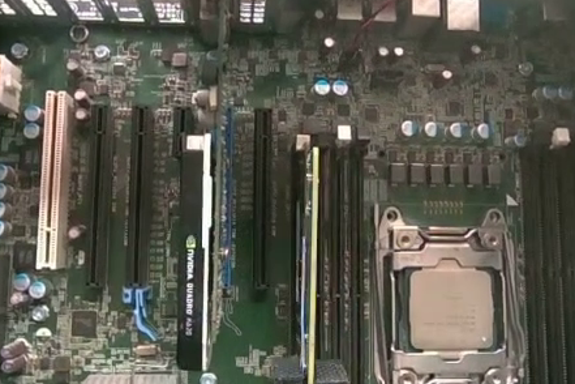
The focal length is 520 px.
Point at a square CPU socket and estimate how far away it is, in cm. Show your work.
Pixel: (450, 297)
Edges: (452, 261), (452, 350)
Span in pixels = 350 - 261 = 89 px
True span ≈ 4.4 cm
Distance = focal length × true span / span in pixels = 520 × 4.4 / 89 = 25.7 cm
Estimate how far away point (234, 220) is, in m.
0.264
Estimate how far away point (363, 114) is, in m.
0.274
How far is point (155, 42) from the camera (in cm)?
27.1
